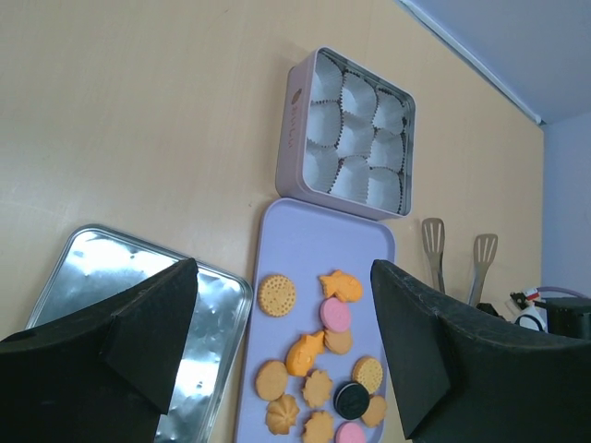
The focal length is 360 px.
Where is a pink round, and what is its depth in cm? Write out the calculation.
Location: (335, 314)
Opposite edges: (335, 298), (335, 331)
Size in the image = 331 - 298 = 33 px
Physical size ≈ 4.1 cm
Distance = focal length × physical size / size in the image = 360 × 4.1 / 33 = 44.7 cm
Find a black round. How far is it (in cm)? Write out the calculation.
Location: (352, 397)
Opposite edges: (338, 413), (364, 388)
Size in the image = √((364 - 338)² + (413 - 388)²) = 36 px
Physical size ≈ 4.5 cm
Distance = focal length × physical size / size in the image = 360 × 4.5 / 36 = 45.0 cm
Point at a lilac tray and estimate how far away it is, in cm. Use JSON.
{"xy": [308, 240], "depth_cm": 46.4}
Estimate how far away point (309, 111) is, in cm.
44.3
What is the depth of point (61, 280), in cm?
31.2
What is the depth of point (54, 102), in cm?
32.4
